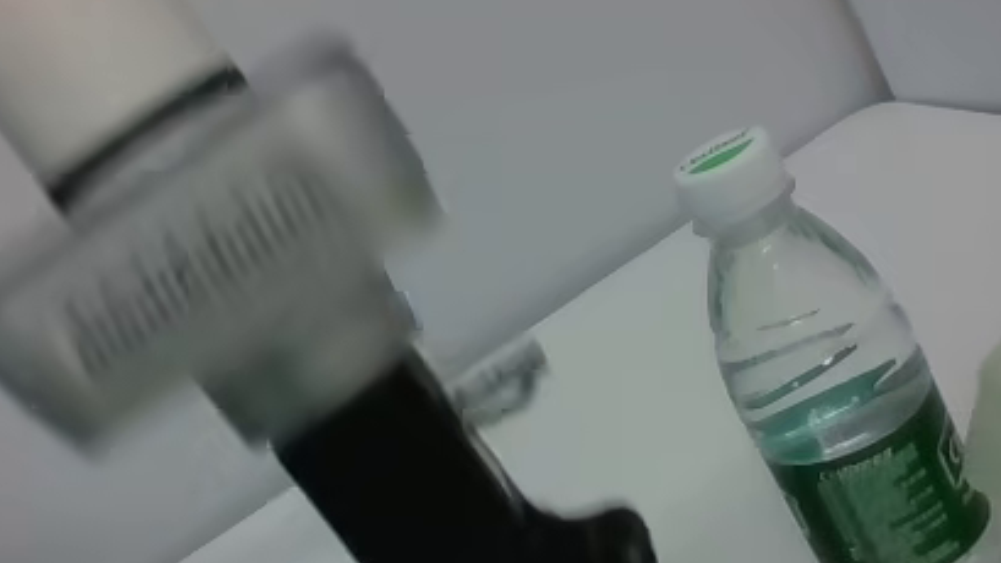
- The cap at x=733, y=177 or the bottle: which is more compact in the real world?
= cap
- Tell me the move, in the camera's own directions (left/right, up/down, forward/back), that brings the cap at x=733, y=177 to where the bottle at x=835, y=397 is. Report lengths in centimeters. Positive means left and down and forward.
= (-3.4, +6.2, +2.3)
